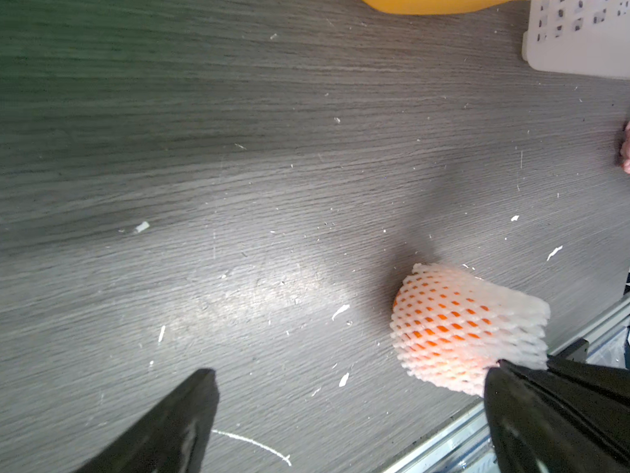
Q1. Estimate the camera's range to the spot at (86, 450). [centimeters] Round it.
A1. 16 cm

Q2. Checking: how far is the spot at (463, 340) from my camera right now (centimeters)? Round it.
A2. 16 cm

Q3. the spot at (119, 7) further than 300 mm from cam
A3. No

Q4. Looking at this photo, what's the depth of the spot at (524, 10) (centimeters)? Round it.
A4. 21 cm

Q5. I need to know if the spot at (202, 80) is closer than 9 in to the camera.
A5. Yes

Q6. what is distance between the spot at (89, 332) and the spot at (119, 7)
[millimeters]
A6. 138 mm

